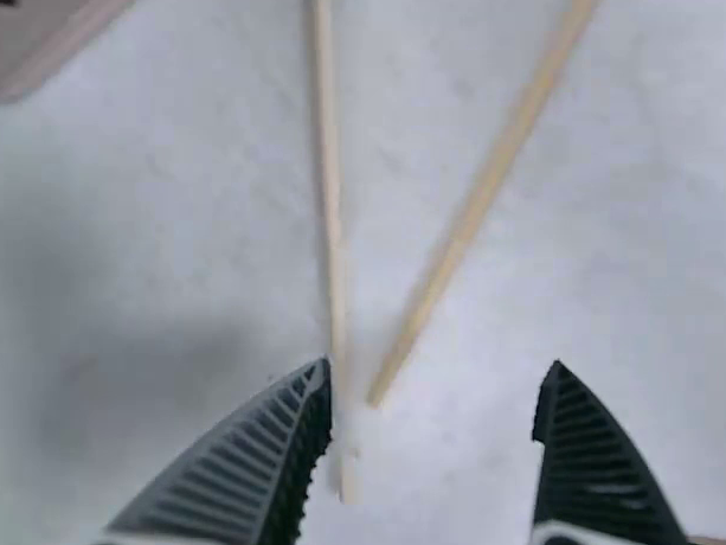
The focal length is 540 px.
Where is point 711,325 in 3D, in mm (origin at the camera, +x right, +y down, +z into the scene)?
(109, 17, 172)

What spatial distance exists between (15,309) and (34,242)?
1.05 inches

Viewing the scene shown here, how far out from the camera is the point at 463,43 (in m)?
0.139

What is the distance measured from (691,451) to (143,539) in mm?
185

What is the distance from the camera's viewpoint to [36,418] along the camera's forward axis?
0.627 ft

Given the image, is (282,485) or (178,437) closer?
(282,485)

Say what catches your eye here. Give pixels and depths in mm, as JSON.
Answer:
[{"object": "basket", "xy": [38, 36], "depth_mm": 138}]

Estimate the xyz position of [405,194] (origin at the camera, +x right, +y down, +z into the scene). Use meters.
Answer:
(0.012, -0.022, 0.154)

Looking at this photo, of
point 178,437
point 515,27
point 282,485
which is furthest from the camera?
point 178,437

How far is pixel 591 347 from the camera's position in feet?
0.572

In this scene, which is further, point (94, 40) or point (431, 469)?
point (431, 469)

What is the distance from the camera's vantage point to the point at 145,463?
19.6 cm

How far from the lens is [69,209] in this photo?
6.27 inches

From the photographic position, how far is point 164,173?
0.502 feet

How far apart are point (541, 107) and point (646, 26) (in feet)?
0.101

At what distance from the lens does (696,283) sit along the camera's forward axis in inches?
6.54

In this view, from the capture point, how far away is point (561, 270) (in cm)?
16.4

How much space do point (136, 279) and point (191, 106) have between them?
0.057 metres
